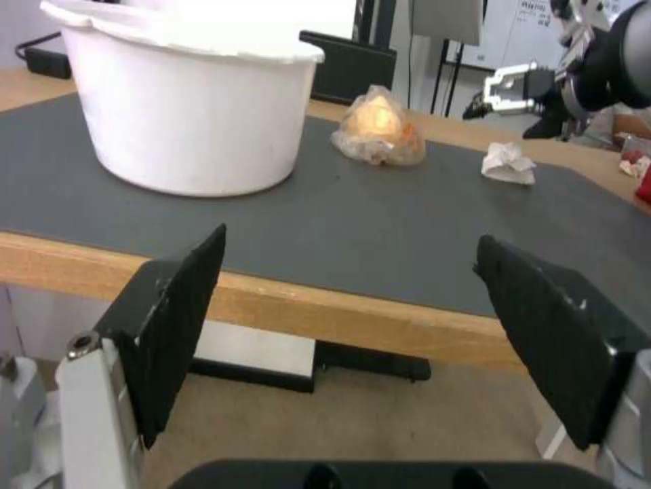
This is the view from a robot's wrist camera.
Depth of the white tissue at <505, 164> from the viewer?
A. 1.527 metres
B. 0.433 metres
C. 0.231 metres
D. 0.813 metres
B
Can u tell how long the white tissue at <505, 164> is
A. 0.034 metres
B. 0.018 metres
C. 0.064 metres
C
